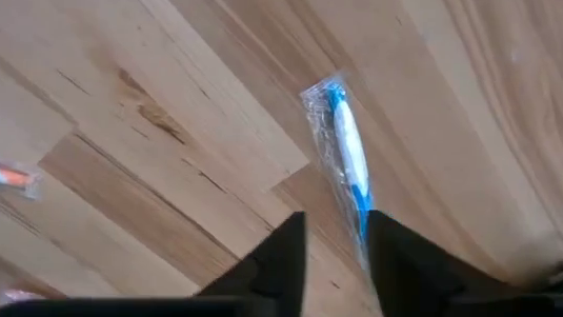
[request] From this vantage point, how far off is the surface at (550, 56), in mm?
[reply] 169 millimetres.
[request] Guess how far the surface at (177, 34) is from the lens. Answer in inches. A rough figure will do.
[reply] 7 inches, roughly.
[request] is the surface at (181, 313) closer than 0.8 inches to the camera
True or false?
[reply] False.
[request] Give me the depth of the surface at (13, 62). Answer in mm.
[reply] About 189 millimetres from the camera.
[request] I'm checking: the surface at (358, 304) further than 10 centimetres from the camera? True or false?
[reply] True.
